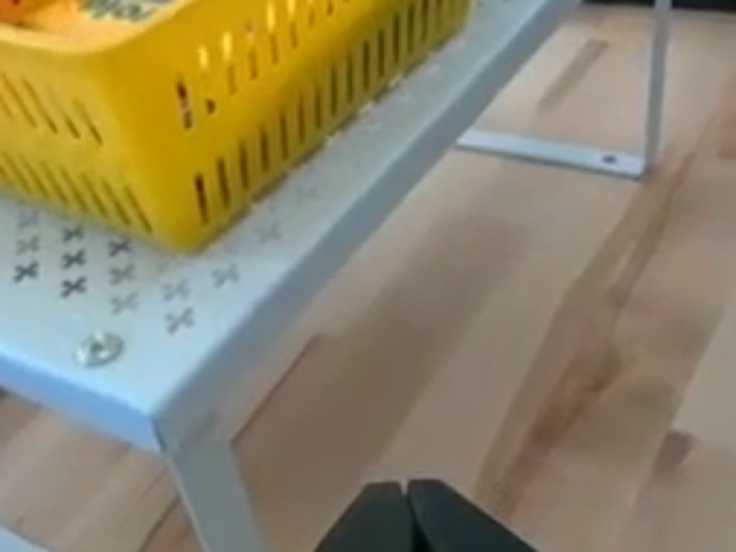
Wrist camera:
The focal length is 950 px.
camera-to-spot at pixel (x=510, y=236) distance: 0.43 m
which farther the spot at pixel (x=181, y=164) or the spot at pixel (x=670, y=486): the spot at pixel (x=670, y=486)
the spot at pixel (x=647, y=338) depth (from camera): 0.37 m
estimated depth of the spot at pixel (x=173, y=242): 0.21 m
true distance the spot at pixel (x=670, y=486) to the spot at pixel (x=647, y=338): 0.07 m
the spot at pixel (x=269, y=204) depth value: 0.22 m
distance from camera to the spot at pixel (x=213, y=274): 0.21 m
